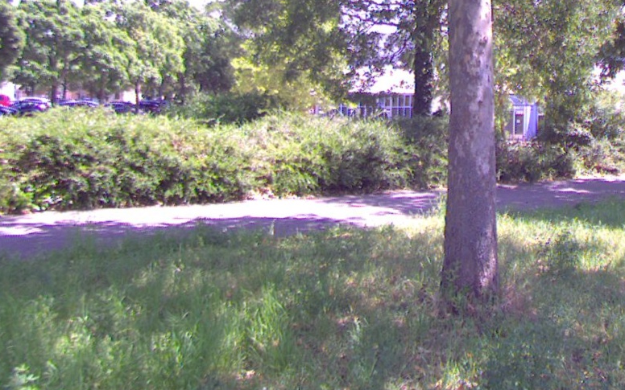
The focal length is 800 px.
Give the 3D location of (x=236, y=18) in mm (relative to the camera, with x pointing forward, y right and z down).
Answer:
(20643, -1914, -4358)

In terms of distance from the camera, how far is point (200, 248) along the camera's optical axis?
770 cm

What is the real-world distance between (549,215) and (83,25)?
49603 millimetres

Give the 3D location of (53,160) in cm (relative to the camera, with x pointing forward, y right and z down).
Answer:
(1148, -348, -48)

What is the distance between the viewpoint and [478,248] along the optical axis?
312 inches

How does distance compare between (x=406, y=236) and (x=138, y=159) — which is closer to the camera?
(x=406, y=236)

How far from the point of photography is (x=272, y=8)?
23.4 m

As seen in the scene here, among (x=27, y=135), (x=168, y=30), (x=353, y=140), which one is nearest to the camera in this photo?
(x=27, y=135)

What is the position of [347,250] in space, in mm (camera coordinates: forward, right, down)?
(7926, 362, 523)

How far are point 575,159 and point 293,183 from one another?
7493 mm

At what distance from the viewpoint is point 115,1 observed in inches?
2609

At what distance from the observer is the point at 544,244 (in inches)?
323

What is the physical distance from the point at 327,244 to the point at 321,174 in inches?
226

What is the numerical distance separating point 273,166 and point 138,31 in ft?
176

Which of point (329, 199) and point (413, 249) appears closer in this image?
point (413, 249)

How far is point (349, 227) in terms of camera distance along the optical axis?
9272mm

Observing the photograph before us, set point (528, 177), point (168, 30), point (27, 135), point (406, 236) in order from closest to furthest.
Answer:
1. point (406, 236)
2. point (27, 135)
3. point (528, 177)
4. point (168, 30)

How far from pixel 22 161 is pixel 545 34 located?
490 inches

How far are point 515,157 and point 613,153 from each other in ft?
12.0

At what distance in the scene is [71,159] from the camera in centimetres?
1154

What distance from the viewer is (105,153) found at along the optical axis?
1175 centimetres

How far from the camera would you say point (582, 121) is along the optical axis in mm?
19444

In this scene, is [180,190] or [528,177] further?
[528,177]
